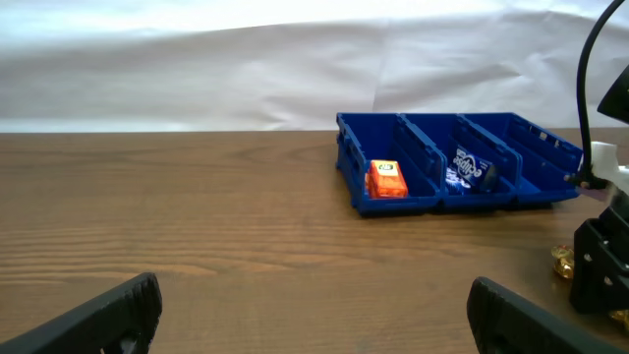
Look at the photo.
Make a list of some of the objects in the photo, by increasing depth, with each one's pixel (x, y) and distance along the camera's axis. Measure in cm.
1. orange box: [383, 179], 39.1 cm
2. dark blue snack package: [482, 174], 43.0 cm
3. dark blue snack package: [456, 185], 43.2 cm
4. blue plastic bin: [362, 138], 48.8 cm
5. blue plastic bin: [448, 132], 49.8 cm

